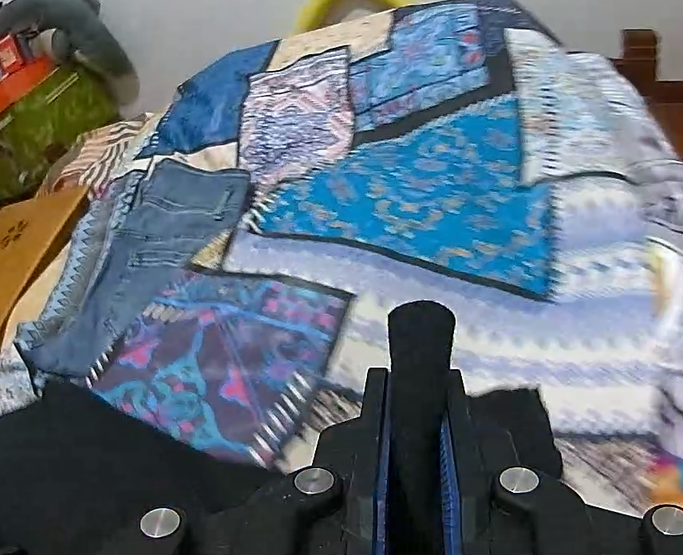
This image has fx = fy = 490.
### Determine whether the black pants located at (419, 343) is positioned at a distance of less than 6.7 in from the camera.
Yes.

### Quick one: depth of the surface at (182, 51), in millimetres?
1562

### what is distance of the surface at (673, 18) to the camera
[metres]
1.117

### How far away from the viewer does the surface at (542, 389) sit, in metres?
0.313

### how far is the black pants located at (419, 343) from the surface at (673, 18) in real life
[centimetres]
162.7

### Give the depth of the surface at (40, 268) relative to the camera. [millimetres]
741

